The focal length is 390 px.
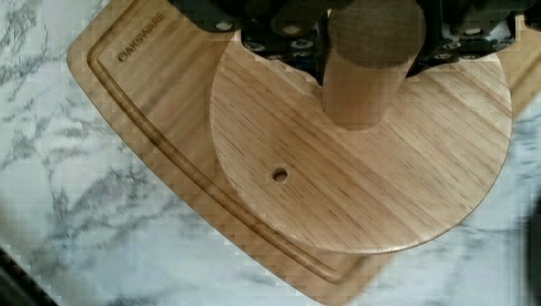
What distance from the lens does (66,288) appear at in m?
0.317

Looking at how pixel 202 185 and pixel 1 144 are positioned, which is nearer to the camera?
pixel 202 185

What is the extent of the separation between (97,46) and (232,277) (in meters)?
0.209

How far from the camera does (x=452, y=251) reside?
0.982 ft

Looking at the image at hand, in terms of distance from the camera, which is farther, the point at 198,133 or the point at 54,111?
the point at 54,111

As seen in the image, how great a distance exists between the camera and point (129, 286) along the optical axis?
1.024ft

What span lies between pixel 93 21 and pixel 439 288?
1.108 ft

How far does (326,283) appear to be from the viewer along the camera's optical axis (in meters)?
0.286

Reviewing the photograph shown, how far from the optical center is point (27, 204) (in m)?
0.324

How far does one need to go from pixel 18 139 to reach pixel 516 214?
1.318ft

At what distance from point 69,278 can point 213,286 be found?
11.8cm

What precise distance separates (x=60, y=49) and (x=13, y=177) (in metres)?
0.114

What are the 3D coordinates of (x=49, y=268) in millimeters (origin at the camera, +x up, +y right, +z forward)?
(-96, -184, 319)

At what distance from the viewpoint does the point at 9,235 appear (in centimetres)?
32.3

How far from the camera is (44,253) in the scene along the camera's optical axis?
12.60 inches

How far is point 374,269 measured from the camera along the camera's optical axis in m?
0.285

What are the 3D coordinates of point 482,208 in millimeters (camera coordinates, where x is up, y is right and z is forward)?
(-45, 157, 300)

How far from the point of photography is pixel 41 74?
33.3cm

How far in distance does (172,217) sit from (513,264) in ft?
0.862

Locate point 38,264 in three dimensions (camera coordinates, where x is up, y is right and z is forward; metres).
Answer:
(-0.094, -0.193, 0.320)
